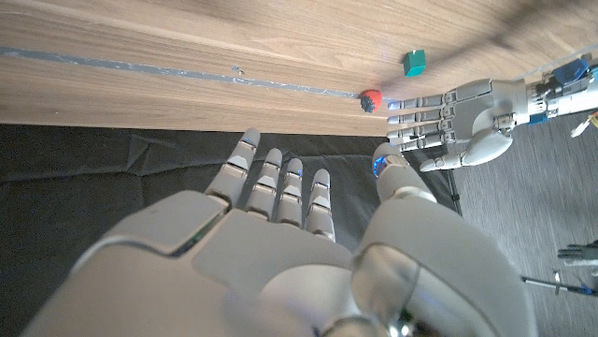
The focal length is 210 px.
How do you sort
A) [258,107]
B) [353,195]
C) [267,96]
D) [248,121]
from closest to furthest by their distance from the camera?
[267,96] → [258,107] → [248,121] → [353,195]

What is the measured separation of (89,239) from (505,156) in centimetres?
244.4

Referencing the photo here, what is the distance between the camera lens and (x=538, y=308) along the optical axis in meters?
1.509

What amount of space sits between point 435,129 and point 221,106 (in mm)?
428

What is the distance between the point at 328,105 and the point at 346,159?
0.944 feet

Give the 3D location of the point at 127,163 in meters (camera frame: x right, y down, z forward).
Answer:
(-0.424, -0.028, 0.502)

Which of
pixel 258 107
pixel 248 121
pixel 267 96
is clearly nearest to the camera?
pixel 267 96

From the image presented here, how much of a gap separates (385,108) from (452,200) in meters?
0.695

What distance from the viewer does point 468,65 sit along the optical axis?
16.00 inches

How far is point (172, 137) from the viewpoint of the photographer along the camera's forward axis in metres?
0.545

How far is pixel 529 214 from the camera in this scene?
1.557 m

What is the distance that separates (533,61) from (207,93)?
645mm

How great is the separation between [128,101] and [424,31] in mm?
510

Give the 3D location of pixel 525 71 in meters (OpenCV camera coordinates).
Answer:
(0.493, -0.213, 0.459)

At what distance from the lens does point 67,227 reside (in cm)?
45.1

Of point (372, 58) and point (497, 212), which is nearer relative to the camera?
point (372, 58)

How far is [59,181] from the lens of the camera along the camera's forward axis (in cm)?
45.3

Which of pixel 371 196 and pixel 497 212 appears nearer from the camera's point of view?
pixel 371 196

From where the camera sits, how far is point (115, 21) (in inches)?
9.00

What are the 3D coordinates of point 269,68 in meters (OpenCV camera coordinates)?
(-0.054, -0.162, 0.340)

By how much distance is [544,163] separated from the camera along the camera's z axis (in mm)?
1523

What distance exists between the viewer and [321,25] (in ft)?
0.876

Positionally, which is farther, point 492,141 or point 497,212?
point 497,212
